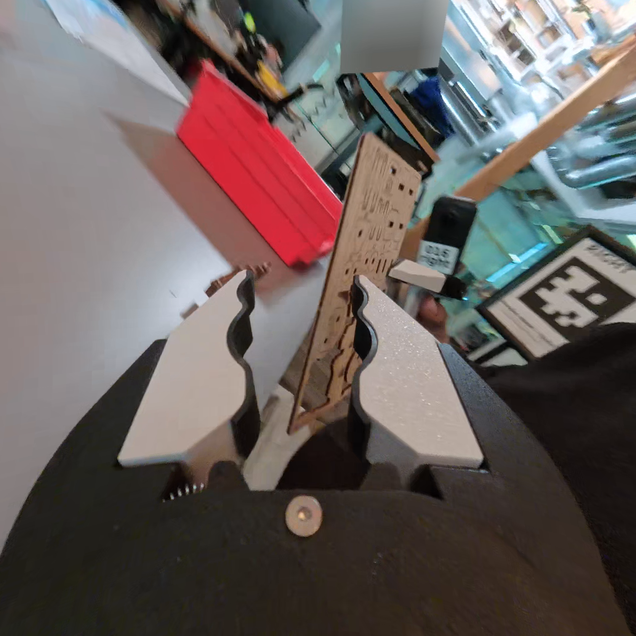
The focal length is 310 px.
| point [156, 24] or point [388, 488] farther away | Point [156, 24]. |
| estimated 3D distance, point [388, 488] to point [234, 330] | 6.2 centimetres. |
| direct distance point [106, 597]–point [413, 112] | 195.1 centimetres. |
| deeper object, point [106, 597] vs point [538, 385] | Point [538, 385]. |
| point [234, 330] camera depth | 9.7 centimetres. |
